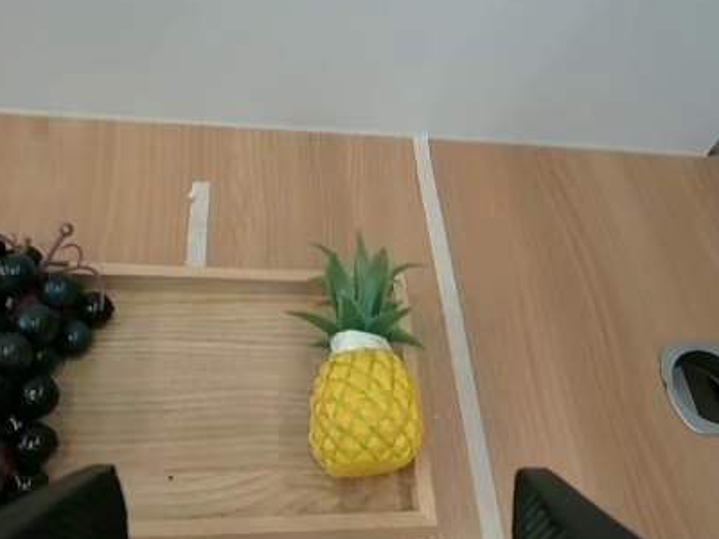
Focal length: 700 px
viewer distance to the pineapple at (363, 403):
14.8 inches.
closest to lens, the spot at (108, 227) or the tray at (214, 410):
The tray at (214, 410).
nearer the camera, the spot at (362, 475) or the spot at (466, 124):
The spot at (362, 475).
lens-to-spot at (428, 318) distance:
18.7 inches.
camera-to-spot at (216, 383) distance:
17.0 inches.
the spot at (126, 263) depth from viewpoint:
19.6 inches.
